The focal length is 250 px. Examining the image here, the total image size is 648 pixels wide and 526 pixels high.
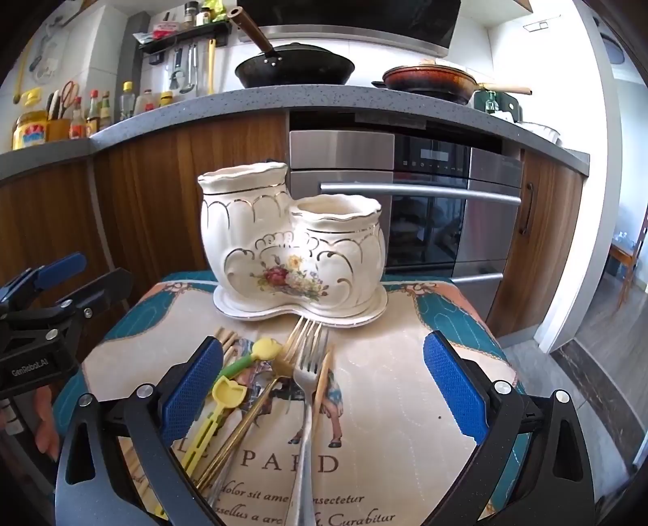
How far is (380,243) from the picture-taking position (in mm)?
211

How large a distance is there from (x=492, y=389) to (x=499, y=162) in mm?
613

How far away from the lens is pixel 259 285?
0.217 metres

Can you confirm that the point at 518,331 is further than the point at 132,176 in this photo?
Yes

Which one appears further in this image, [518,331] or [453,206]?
[518,331]

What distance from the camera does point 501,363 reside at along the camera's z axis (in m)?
0.178

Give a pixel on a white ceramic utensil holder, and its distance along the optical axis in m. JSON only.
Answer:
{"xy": [292, 238], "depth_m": 0.201}

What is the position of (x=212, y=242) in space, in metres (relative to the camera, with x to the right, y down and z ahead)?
(-0.096, -0.021, 0.198)

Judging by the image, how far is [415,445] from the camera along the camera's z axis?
0.125 meters

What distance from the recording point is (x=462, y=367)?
0.079 meters

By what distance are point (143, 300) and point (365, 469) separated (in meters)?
0.323

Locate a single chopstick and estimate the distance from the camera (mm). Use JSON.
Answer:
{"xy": [322, 389], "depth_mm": 176}

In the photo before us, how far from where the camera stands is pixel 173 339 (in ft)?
0.713

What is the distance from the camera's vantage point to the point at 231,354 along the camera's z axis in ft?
0.682

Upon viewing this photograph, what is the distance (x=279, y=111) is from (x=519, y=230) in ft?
2.231

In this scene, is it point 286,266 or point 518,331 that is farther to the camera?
point 518,331

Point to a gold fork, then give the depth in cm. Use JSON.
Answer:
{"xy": [284, 364], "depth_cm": 19.1}

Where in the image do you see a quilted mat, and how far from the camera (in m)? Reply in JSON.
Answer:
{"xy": [405, 389], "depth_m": 0.171}

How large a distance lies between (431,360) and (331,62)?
27.92 inches

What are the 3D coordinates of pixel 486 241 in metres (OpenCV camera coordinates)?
(0.419, -0.067, 0.547)

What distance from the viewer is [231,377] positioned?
0.180 metres
